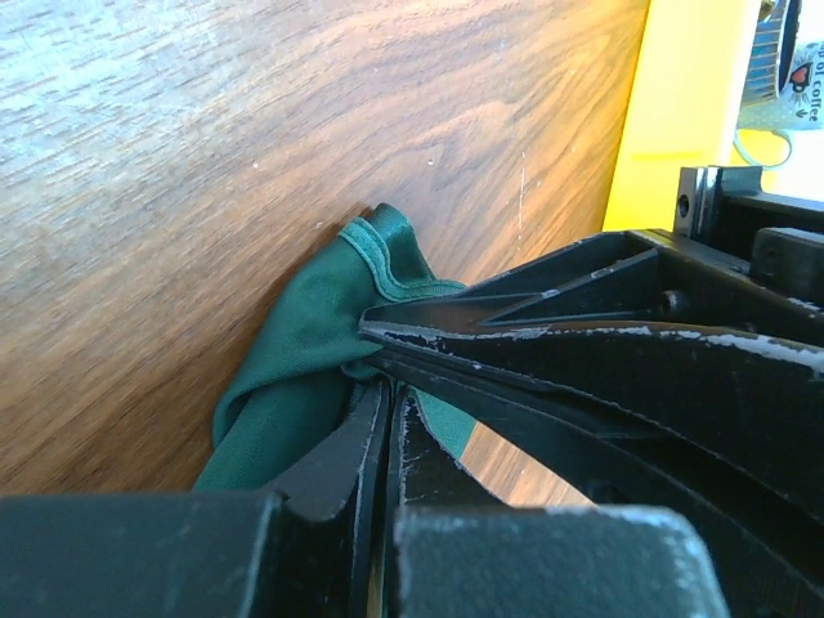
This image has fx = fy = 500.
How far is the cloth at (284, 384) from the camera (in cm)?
14.3
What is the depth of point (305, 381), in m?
0.141
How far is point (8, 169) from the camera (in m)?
0.094
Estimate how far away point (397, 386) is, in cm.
14.0
